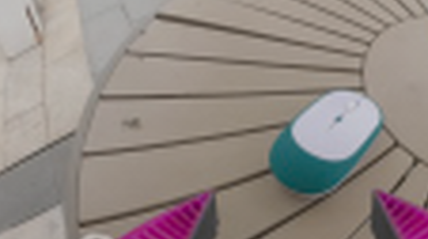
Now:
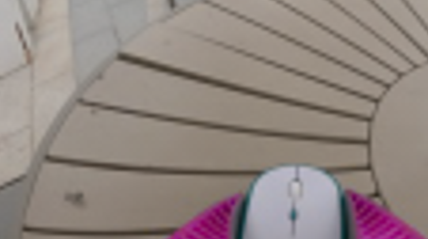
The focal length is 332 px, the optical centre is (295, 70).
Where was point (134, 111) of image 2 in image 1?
[176, 56]
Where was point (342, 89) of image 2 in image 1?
[341, 35]
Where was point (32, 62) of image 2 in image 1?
[42, 42]
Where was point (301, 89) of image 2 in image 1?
[309, 35]
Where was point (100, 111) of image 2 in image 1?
[146, 58]
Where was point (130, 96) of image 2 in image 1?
[171, 45]
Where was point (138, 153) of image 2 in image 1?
[183, 85]
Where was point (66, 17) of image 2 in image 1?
out of view
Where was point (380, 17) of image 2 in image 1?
out of view
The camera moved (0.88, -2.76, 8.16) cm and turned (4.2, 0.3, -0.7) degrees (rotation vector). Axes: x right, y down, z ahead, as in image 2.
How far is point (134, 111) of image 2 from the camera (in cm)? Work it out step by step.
In image 1: (176, 56)
Lens distortion: too large to triangulate
Depth ≈ 26.3 cm
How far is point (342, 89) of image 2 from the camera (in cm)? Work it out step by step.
In image 1: (341, 35)
Lens distortion: small
With the camera's turn undone = (341, 35) rotated by (-4.2, -0.3, 0.7) degrees = (339, 60)
Shift in y = 60 - 89 = -29 px
Pixels from centre = 60 - 70 = -10 px
Depth = (focal length × move down - pixels from centre × move ahead) / shift = (332 × (-2.76) - (-10) × 8.16) / (-29) = (-916.32 - (-81.6)) / (-29) = -834.72 / (-29) = 28.8 cm
